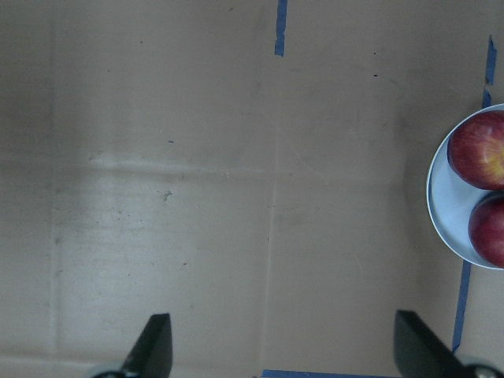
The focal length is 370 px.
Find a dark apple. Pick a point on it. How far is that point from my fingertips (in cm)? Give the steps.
Where the fingertips would meet: at (280, 321), depth ≈ 16.0 cm
Dark apple: at (476, 142), depth ≈ 34.1 cm
Forward = object depth - fingertip depth = 34.1 - 16.0 = 18.1 cm
Right of the fingertips ≈ 19.7 cm
Down from the fingertips ≈ -10.3 cm
Distance = √(forward² + right² + down²) = √(18.1² + 19.7² + (-10.3)²) = 28.7 cm
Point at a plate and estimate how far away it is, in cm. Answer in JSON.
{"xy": [452, 198], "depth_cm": 40.2}
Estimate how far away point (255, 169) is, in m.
0.409
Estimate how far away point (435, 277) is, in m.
0.422
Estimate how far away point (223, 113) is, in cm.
40.2
